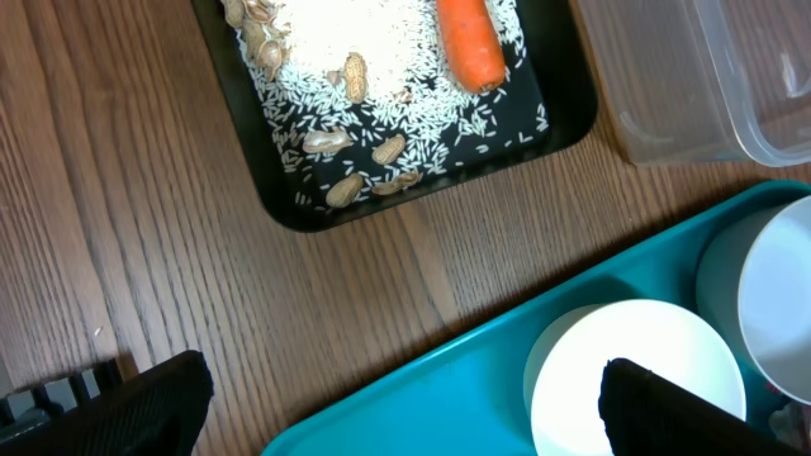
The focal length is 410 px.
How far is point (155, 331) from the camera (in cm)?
24.4
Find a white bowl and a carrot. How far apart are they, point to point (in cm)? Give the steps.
White bowl: pixel (646, 331), depth: about 22.1 cm
Carrot: pixel (474, 55), depth: about 22.5 cm
Difference across the image: about 17.7 cm
Depth difference = 22.5 - 22.1 = 0.4 cm
Total distance = sqrt(difference across the image^2 + depth difference^2) = sqrt(17.7^2 + 0.4^2) = 17.7 cm
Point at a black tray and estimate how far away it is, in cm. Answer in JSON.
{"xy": [555, 57], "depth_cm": 23.9}
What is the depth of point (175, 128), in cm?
24.3
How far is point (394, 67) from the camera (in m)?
0.25
